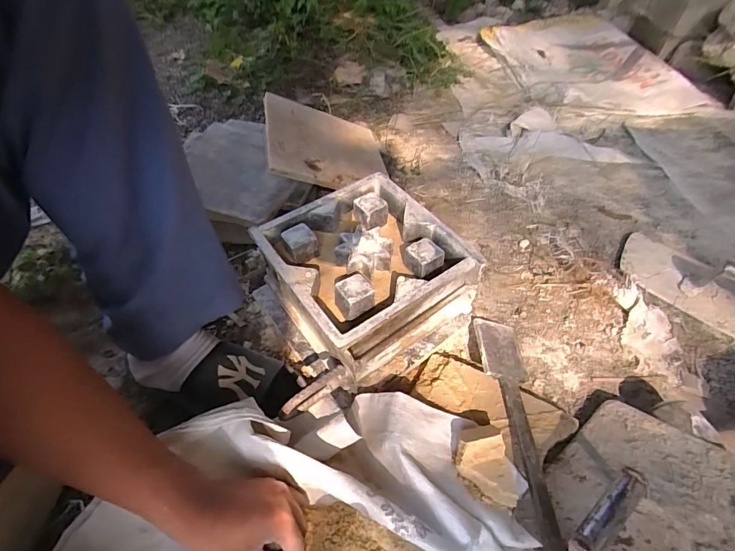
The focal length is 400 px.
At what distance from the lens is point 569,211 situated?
789 mm

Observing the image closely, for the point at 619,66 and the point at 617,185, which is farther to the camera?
the point at 619,66

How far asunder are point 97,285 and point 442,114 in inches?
33.72

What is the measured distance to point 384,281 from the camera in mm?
549

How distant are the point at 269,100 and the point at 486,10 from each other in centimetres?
113.0

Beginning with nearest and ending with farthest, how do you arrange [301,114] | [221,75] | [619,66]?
[301,114] < [221,75] < [619,66]

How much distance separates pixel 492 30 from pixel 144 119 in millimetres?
1337

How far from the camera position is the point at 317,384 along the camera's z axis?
45.3cm

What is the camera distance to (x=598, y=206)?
0.791 meters

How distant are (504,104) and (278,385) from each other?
929mm

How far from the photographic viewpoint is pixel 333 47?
1.111m

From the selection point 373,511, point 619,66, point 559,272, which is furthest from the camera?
point 619,66

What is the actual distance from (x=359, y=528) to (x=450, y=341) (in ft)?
0.897

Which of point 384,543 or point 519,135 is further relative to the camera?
point 519,135

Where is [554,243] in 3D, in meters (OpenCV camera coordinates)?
(0.338, -0.058, 0.717)

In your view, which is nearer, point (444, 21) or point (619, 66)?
point (619, 66)

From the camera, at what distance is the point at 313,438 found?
1.459 feet

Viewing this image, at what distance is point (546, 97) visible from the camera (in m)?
1.013

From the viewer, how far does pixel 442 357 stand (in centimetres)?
56.9

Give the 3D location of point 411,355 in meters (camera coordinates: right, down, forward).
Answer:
(0.062, 0.113, 0.562)

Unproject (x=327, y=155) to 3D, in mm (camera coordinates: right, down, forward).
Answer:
(-76, -229, 758)

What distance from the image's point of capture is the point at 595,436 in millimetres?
482

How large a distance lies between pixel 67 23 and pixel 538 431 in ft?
1.916
